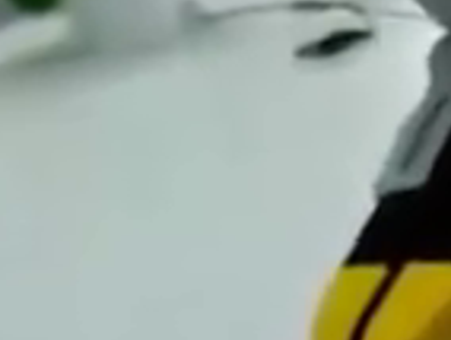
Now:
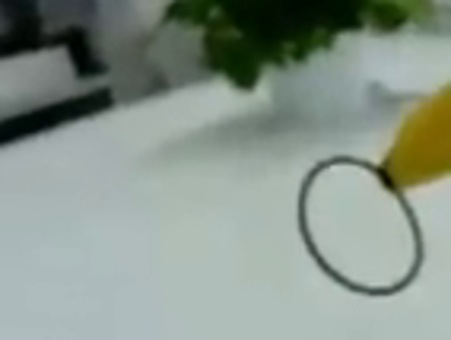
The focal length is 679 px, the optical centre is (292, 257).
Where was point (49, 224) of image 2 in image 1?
out of view
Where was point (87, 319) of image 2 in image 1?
out of view
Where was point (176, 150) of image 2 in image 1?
out of view
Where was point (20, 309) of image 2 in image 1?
out of view
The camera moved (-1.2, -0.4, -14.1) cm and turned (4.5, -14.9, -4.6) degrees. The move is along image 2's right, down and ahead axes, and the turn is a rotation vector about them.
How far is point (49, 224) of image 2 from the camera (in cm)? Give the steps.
Same point in image 1: out of view, so can't triangulate
Estimated depth ≈ 66.2 cm
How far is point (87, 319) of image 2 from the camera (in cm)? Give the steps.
Same point in image 1: out of view, so can't triangulate
Estimated depth ≈ 45.0 cm
